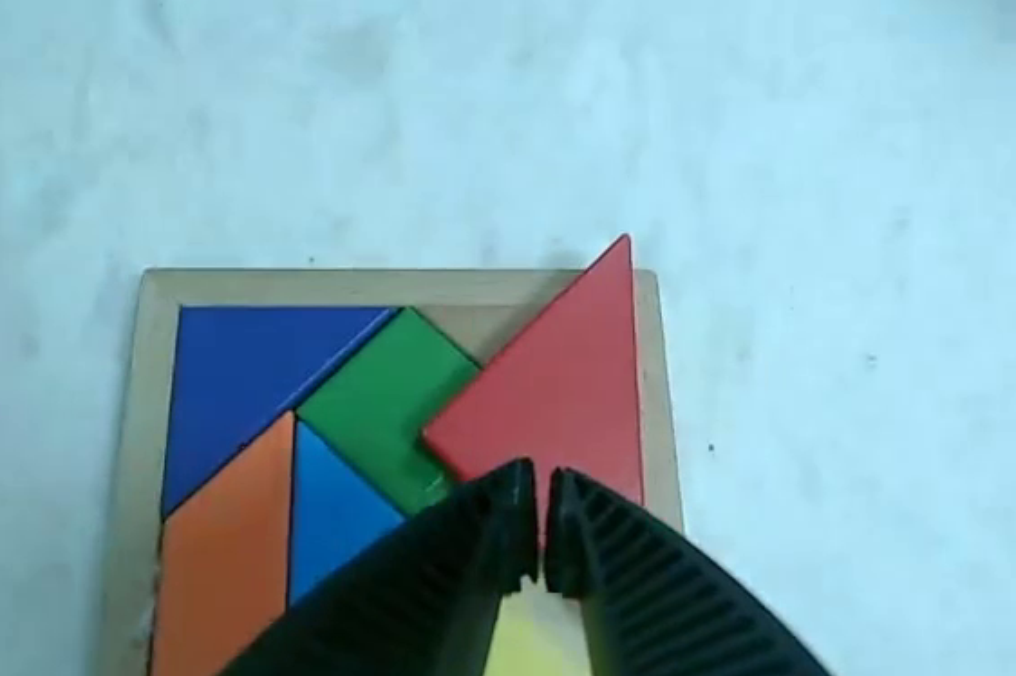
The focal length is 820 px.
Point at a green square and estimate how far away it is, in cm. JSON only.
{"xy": [371, 407], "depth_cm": 18.7}
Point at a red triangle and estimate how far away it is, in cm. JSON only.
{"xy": [555, 396], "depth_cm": 19.0}
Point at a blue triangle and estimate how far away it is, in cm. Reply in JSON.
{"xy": [246, 362], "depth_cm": 18.5}
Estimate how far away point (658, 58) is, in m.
0.23
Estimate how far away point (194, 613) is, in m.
0.17
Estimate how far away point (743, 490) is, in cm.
19.1
